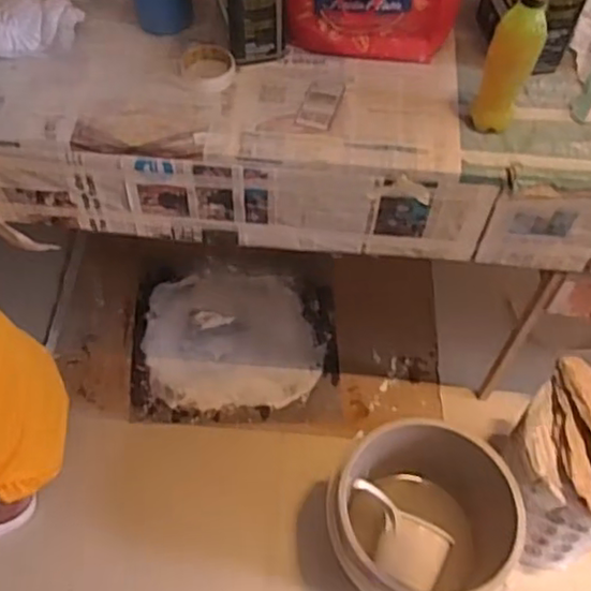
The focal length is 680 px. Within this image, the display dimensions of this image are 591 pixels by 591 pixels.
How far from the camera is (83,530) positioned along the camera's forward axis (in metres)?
1.50

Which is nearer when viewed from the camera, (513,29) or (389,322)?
(513,29)

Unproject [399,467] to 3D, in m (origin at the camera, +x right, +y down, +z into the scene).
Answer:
(0.196, 0.329, 1.364)

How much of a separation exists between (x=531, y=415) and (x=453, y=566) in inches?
12.86

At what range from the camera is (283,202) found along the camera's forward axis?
3.454 ft

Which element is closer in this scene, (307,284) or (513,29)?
(513,29)

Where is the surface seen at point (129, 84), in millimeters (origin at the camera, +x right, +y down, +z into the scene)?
(-259, -328, 1025)

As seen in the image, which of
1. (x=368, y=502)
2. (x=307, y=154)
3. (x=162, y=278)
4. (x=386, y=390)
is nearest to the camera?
(x=307, y=154)

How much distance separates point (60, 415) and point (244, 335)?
534mm

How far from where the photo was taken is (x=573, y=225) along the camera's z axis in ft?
3.51

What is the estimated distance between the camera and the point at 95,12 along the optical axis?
1111mm

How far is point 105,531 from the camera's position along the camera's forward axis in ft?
4.93

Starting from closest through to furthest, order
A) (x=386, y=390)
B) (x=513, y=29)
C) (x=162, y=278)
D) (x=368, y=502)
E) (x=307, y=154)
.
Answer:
(x=513, y=29) < (x=307, y=154) < (x=368, y=502) < (x=386, y=390) < (x=162, y=278)

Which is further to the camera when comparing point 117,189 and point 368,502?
point 368,502

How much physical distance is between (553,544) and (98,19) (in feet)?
4.20

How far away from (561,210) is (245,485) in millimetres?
883

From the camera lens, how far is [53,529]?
1.50 m

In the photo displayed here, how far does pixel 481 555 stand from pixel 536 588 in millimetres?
216

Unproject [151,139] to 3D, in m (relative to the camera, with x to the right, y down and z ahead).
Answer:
(-0.213, -0.230, 0.981)

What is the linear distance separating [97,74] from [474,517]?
1043 mm

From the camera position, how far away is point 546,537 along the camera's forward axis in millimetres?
1391

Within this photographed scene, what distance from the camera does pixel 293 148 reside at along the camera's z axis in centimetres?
98.7

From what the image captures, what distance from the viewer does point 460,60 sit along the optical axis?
110.7 cm
